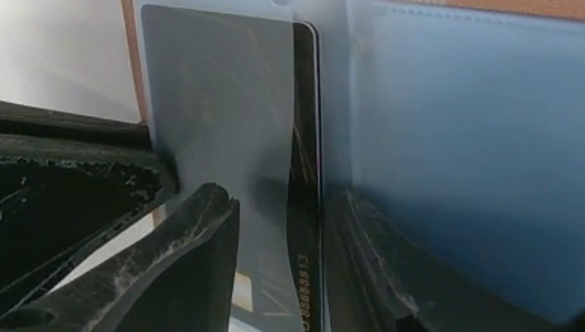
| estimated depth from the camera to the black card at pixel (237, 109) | 16.0 cm |
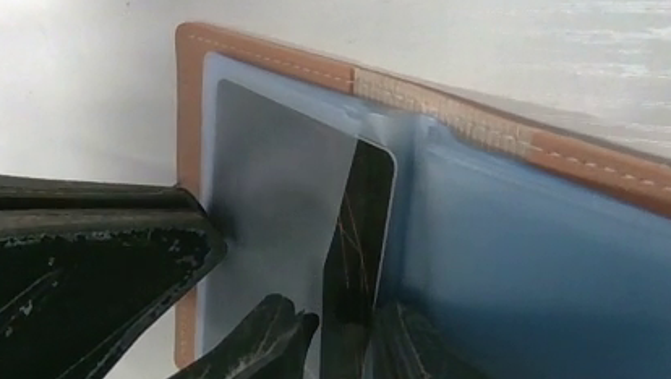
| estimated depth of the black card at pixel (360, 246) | 14.5 cm |
